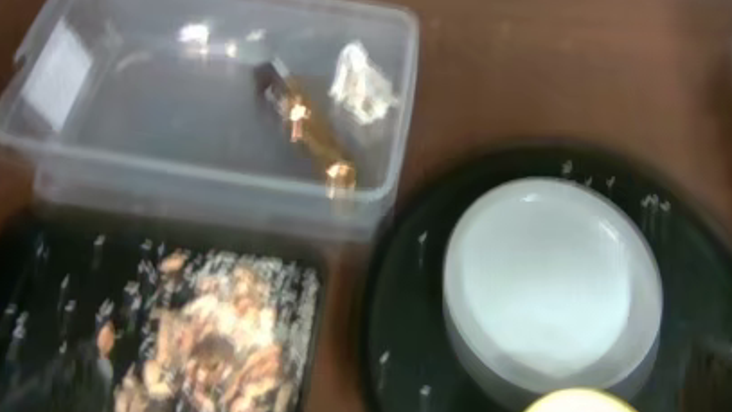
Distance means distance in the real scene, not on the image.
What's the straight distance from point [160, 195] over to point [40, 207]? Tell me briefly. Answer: 12.0 cm or so.
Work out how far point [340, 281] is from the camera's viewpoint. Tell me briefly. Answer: I'd estimate 51.7 cm.
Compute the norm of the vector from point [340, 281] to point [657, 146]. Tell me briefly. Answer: Approximately 35.0 cm.
